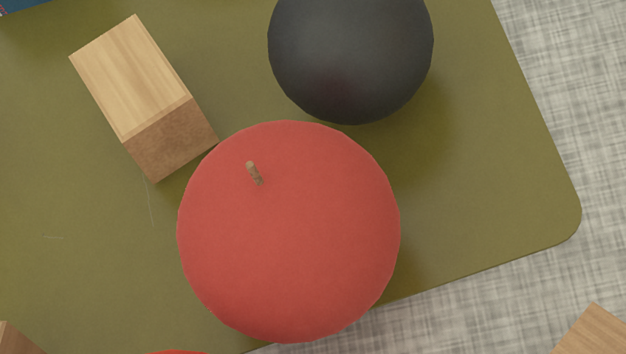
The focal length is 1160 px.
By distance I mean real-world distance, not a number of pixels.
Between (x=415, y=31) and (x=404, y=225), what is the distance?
65mm

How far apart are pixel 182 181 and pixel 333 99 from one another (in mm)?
73

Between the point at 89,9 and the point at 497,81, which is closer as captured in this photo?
the point at 497,81

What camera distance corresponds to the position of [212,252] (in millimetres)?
335

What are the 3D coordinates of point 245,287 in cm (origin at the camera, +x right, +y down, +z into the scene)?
(-1.9, 3.2, 33.2)

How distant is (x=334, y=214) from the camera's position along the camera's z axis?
331 millimetres

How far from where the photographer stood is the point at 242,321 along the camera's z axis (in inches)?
13.48

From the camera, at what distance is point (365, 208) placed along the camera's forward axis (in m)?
0.337

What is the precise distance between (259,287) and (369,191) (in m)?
0.043

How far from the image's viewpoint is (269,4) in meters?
0.450

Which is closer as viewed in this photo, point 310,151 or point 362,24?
point 310,151

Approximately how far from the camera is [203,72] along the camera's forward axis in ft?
1.449

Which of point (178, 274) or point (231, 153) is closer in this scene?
point (231, 153)

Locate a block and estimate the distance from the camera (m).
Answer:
(144, 99), 0.400 m

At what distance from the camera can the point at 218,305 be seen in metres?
0.343

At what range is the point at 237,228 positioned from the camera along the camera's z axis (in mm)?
331

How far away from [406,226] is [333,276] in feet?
0.208

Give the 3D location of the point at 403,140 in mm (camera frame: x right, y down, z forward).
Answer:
(32, -13, 405)
